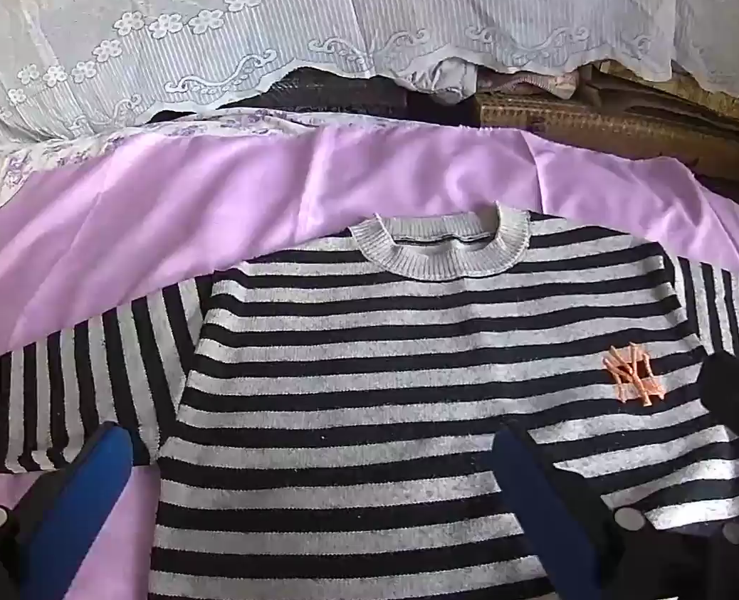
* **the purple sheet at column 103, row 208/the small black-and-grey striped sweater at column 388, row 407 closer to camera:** The small black-and-grey striped sweater.
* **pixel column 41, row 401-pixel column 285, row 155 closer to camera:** Pixel column 41, row 401.
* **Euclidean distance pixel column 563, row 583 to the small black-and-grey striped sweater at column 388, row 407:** 21.3 centimetres.
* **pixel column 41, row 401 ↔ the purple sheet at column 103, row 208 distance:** 25.4 centimetres.
